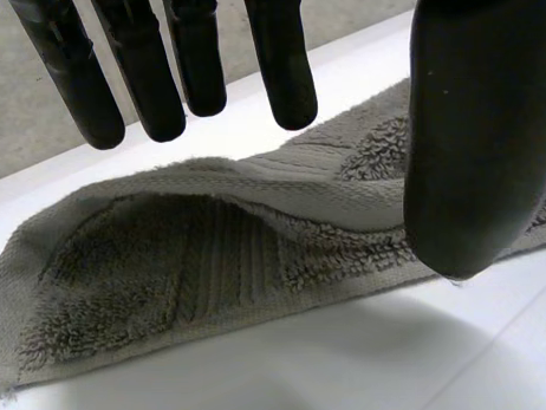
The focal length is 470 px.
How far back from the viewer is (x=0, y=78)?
1.648 ft

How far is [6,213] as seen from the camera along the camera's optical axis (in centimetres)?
39.7

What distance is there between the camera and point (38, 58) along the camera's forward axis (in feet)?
1.700

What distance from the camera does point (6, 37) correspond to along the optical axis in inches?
19.58

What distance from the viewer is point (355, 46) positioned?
0.654 m

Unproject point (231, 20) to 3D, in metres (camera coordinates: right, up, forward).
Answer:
(-0.058, 0.257, 0.637)

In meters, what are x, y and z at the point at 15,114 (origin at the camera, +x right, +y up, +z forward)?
(-0.292, 0.103, 0.517)

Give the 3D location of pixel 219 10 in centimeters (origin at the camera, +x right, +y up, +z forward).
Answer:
(-7.3, 26.6, 62.4)

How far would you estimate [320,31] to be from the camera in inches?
28.45

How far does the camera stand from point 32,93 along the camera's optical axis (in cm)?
52.3

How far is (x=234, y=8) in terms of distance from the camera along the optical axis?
0.636 m

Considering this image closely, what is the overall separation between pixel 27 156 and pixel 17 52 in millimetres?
117

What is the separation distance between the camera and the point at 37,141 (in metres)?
0.535
